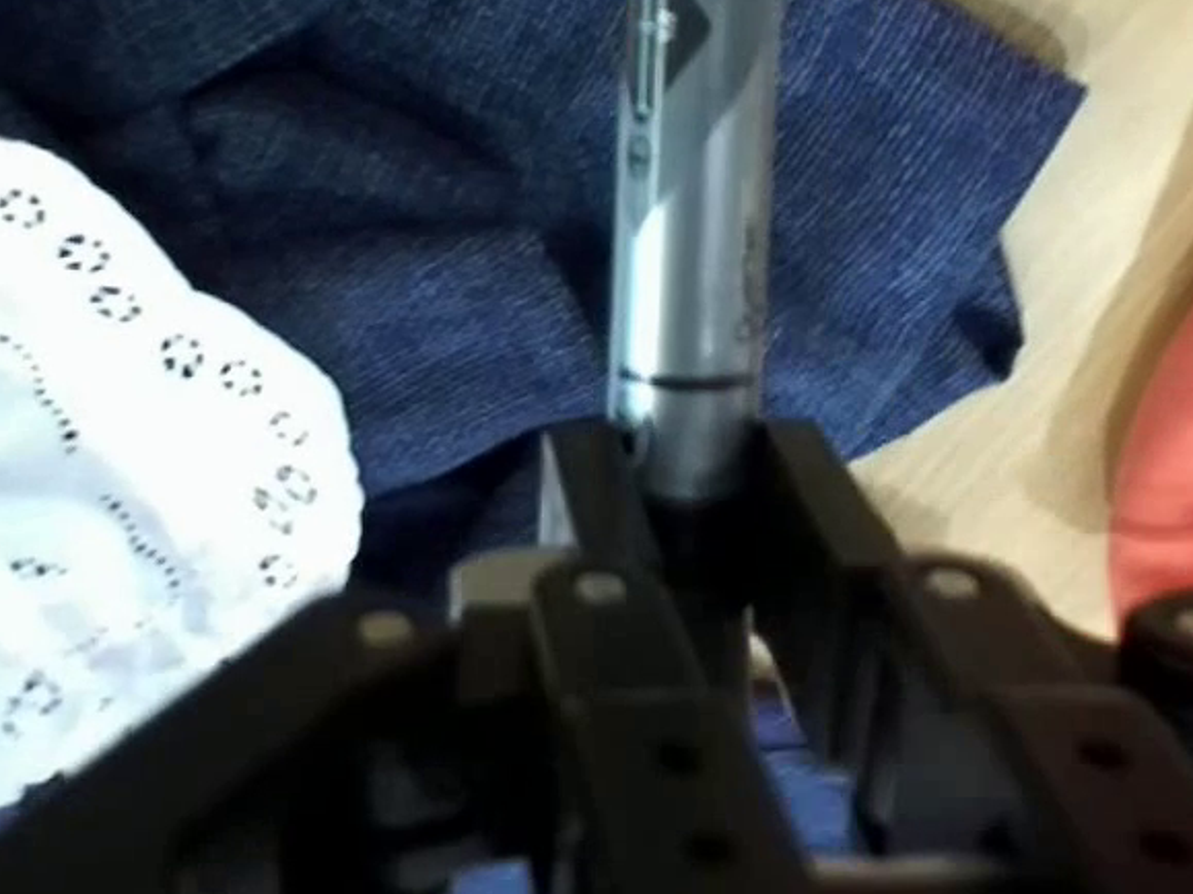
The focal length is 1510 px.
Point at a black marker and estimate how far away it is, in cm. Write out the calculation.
Pixel: (693, 87)
Opposite edges: (627, 55), (777, 61)
Size in pixels = sqrt((777 - 627)**2 + (61 - 55)**2) = 150 px
Physical size ~ 1.5 cm
Distance = focal length * physical size / size in pixels = 1510 * 1.5 / 150 = 15.1 cm
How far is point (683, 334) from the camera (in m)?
0.157
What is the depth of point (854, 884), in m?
0.095
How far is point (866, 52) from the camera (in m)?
0.385
